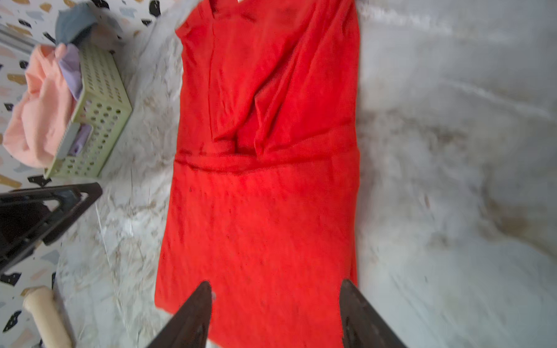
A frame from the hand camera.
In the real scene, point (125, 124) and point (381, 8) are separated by 49.1 centimetres, point to point.
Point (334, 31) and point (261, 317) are 25.0 centimetres apart.
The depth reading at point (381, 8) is 18.8 centimetres.
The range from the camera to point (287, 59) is 22.2 centimetres.
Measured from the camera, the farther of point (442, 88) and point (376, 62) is point (376, 62).
